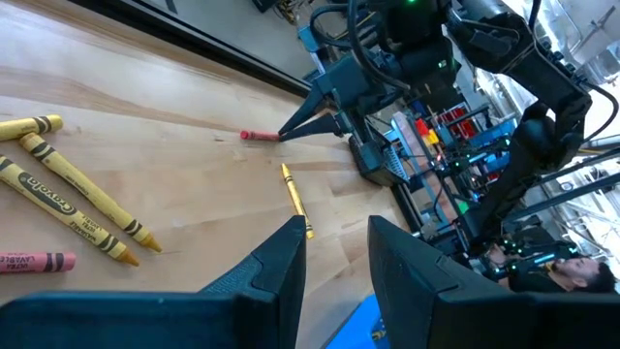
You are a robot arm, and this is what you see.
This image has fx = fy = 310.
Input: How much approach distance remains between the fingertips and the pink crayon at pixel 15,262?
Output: 1.8 cm
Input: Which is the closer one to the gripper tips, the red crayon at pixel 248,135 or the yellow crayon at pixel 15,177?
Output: the yellow crayon
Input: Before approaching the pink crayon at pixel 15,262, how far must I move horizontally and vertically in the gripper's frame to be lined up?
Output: left: 14.0 cm / down: 2.6 cm
